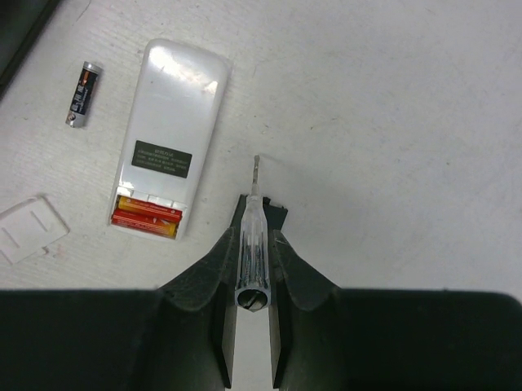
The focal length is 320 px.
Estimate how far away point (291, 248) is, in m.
0.114
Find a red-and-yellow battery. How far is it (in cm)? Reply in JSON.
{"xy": [157, 226], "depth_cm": 22.2}
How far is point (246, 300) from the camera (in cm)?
10.8
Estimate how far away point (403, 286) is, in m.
0.280
